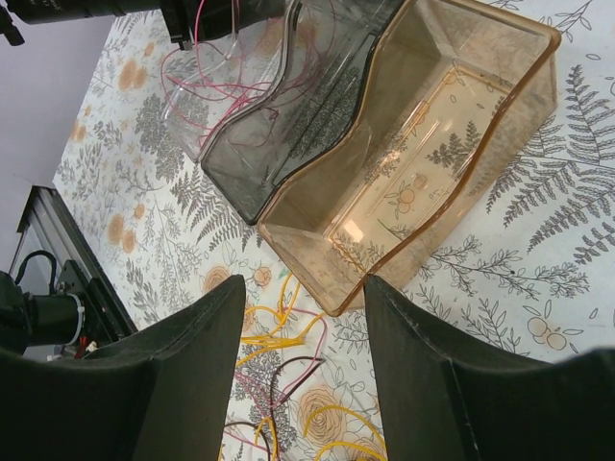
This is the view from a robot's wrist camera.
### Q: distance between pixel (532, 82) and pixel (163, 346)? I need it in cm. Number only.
17.3

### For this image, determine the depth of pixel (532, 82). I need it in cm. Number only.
15.8

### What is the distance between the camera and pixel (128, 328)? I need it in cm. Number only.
42.9

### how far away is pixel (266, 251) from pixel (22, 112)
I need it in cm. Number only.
55.9

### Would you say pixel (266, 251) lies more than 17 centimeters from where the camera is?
Yes

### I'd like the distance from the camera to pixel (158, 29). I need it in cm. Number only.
48.7

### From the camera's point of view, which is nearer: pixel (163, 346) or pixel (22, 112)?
pixel (163, 346)

